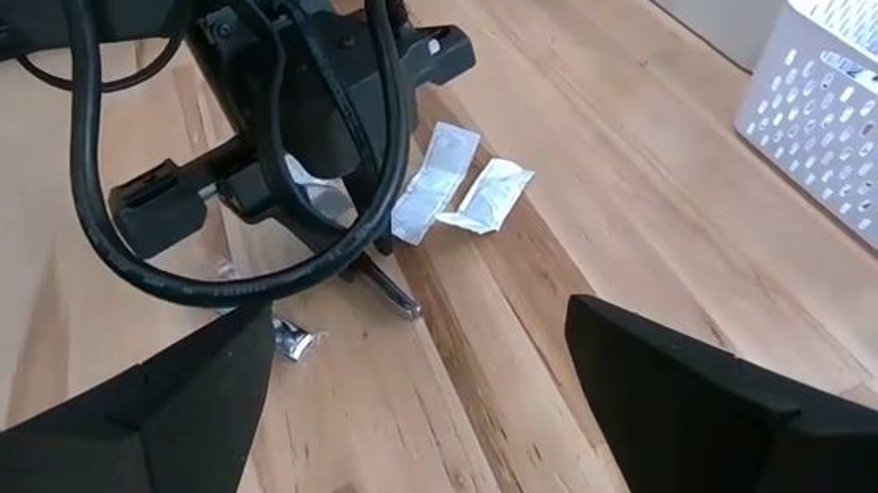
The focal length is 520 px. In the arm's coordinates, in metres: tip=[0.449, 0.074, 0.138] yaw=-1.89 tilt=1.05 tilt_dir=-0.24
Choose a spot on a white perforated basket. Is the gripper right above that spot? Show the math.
White perforated basket: pixel (805, 121)
Going straight down, the gripper lands at: (456, 479)
Error right in the picture ~ 0.199 m
Error up in the picture ~ 0.159 m
Picture right, in the arm's axes = (cos(yaw), sin(yaw)) = (cos(-1.89), sin(-1.89)) = (-0.314, -0.949)
Picture up, in the arm's axes = (-sin(yaw), cos(yaw)) = (0.949, -0.314)
Move = error right * picture right + error up * picture up = 0.199 * (-0.314, -0.949) + 0.159 * (0.949, -0.314) = (0.088, -0.239) m
Target = tip + move = (0.449, 0.074) + (0.088, -0.239) = (0.537, -0.165) m
Length of the move = sqrt(0.088**2 + (-0.239)**2) = 0.255 m
Lined up (within 0.02 m)? 0.255 >= 0.02, so no
